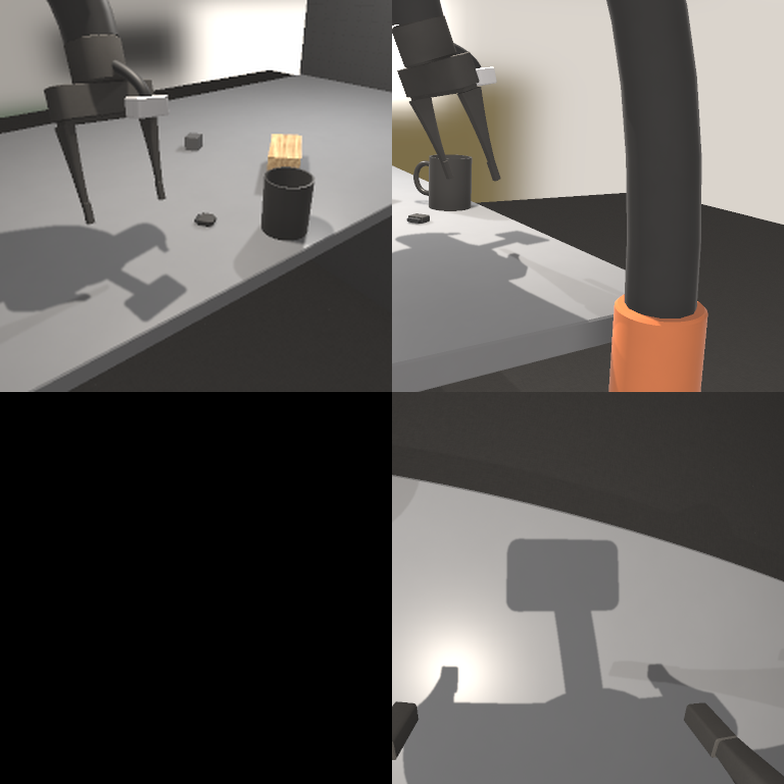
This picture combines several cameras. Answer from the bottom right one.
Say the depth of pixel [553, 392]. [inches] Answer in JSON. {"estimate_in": 52.0}
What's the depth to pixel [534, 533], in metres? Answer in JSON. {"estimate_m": 0.228}
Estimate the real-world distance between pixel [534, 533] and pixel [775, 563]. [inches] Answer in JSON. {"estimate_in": 63.0}
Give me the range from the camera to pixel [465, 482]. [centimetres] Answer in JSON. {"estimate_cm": 115.1}
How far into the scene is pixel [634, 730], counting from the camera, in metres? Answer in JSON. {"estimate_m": 0.226}
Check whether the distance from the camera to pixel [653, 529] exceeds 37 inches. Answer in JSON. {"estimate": true}
